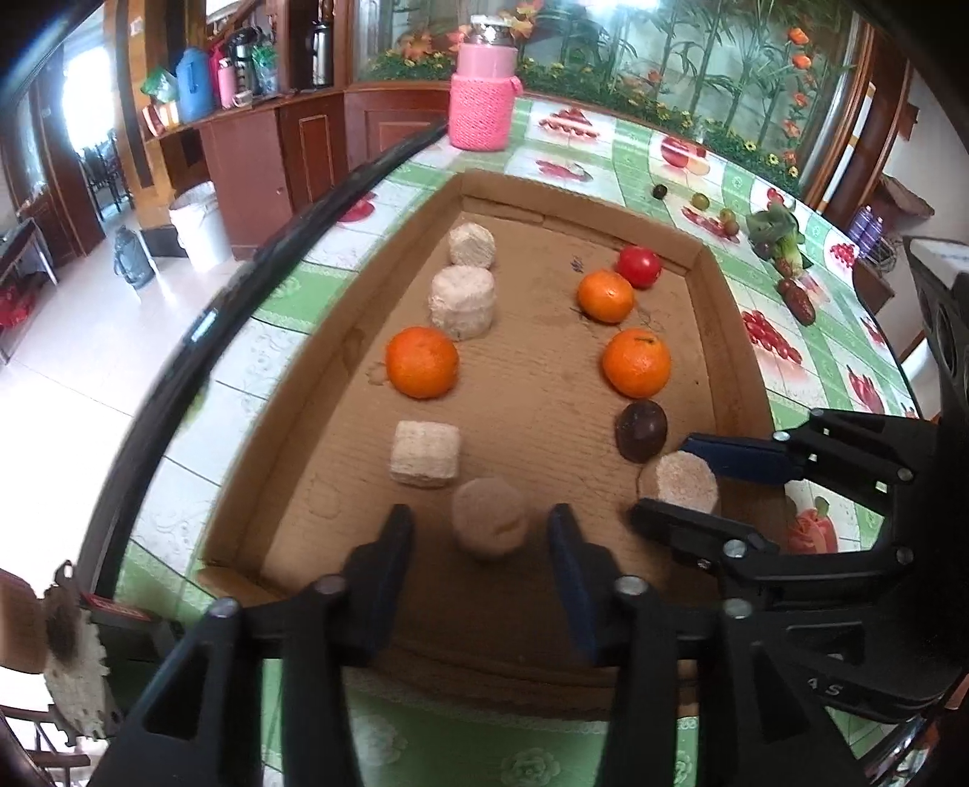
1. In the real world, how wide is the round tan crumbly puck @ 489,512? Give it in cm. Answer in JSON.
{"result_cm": 2.3}
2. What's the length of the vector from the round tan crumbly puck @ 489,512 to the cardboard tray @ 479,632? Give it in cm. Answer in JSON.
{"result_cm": 4.8}
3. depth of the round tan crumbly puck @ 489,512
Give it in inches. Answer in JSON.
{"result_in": 4.3}
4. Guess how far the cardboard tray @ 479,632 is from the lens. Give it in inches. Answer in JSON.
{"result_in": 4.6}
